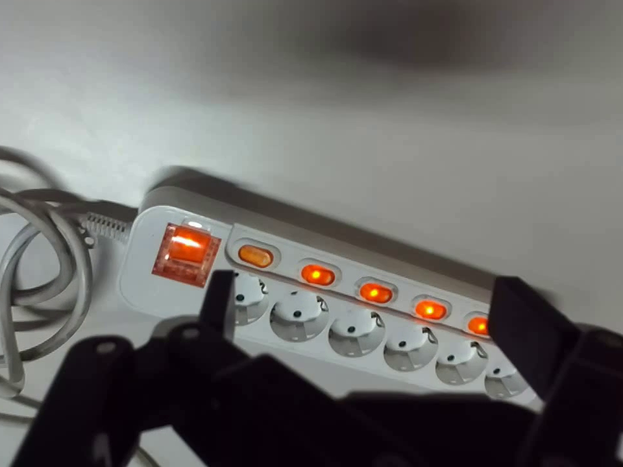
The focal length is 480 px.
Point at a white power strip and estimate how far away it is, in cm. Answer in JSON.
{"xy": [343, 323], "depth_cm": 32.4}
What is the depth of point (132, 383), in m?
0.11
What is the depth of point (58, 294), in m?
0.32
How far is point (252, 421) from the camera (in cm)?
9.2
